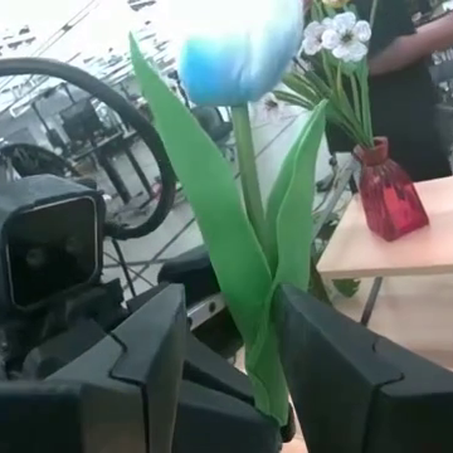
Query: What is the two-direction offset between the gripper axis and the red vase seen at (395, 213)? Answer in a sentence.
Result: To line the gripper up with the red vase seen at (395, 213) in its own frame, it should move 22.2 centimeters right and 9.1 centimeters down.
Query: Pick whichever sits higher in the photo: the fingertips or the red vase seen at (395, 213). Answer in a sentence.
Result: The red vase seen at (395, 213) is higher in the photo.
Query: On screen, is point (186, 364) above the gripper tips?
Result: No.
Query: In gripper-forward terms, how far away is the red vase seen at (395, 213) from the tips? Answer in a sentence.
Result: In the gripper's forward direction, the gap from the tips to the red vase seen at (395, 213) measures 34.4 centimeters.
